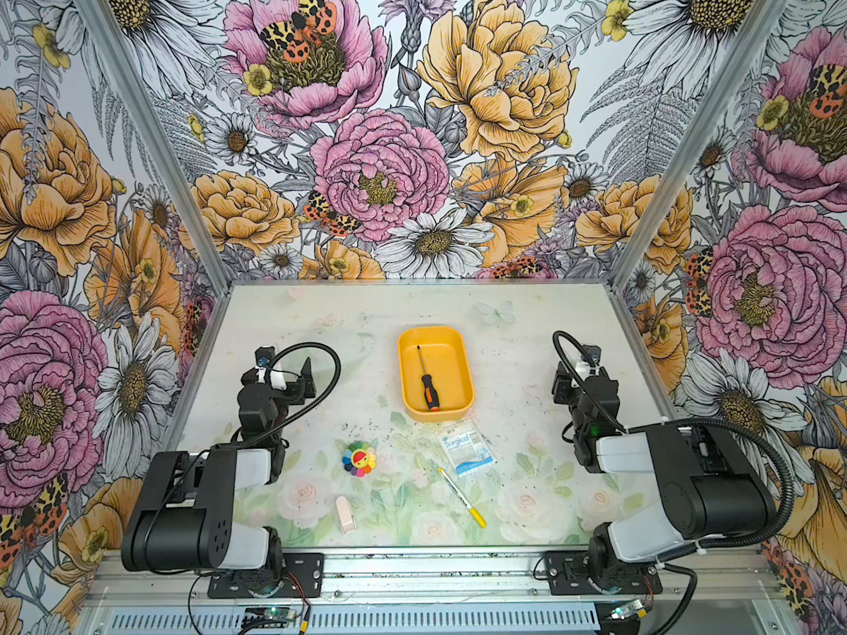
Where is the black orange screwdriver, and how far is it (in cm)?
(431, 396), 95.9 cm
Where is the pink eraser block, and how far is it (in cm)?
(342, 506), 80.5 cm
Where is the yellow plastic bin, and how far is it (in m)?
(445, 353), 1.076 m
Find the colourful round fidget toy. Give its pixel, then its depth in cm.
(358, 459), 88.1 cm
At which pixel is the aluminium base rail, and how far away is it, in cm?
(492, 593), 74.6 cm
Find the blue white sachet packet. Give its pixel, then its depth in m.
(467, 453), 0.905 m
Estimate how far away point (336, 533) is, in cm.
80.5
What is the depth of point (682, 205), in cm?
99.9
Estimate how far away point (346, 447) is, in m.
0.90
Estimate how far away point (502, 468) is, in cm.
88.6
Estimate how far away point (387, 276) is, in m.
1.27
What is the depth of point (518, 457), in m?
0.90
